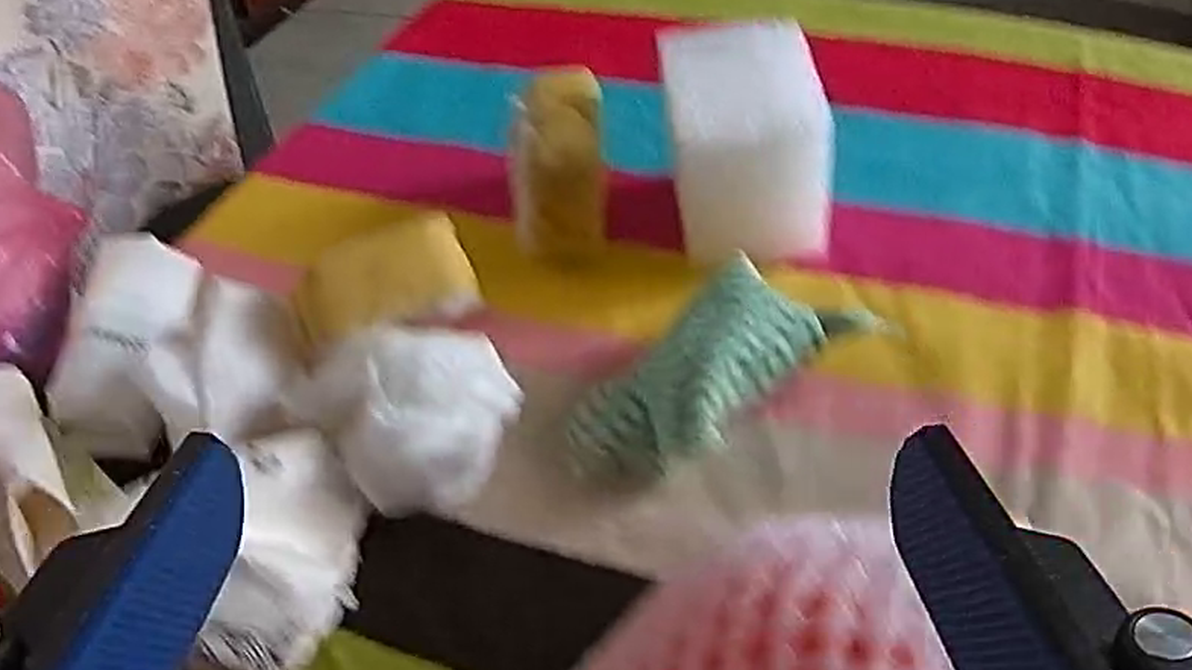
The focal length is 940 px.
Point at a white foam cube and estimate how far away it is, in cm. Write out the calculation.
Position in the image: (742, 87)
Edges: (737, 23), (767, 260)
Apparent size = sqrt((767 - 737)^2 + (260 - 23)^2) = 239 px
Physical size ≈ 8.5 cm
Depth = focal length * physical size / apparent size = 940 * 8.5 / 239 = 33.4 cm
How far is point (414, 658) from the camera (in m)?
0.230
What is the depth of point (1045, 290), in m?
0.305
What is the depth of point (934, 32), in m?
0.451
